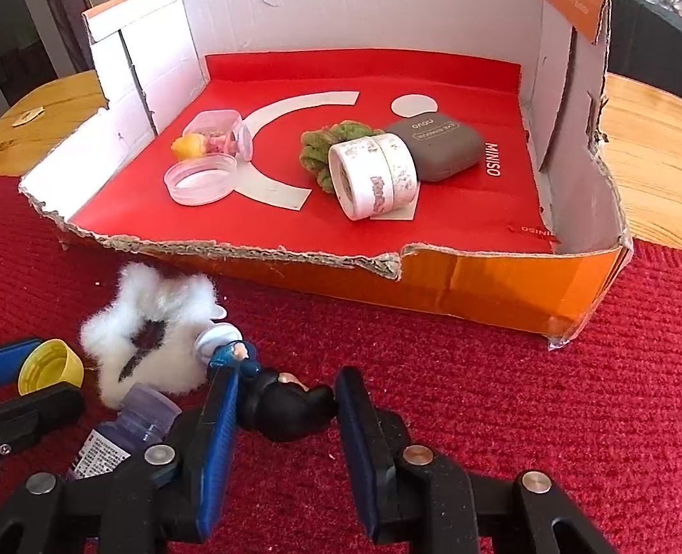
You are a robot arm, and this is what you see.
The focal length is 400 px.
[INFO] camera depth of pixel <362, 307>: 16.1 centimeters
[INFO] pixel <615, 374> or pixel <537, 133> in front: Pixel <615, 374>
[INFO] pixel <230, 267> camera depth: 15.0 centimeters
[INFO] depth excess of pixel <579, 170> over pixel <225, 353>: 2.9 centimeters
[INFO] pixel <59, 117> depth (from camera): 35.0 centimeters
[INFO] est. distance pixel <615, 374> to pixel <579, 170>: 8.9 centimeters
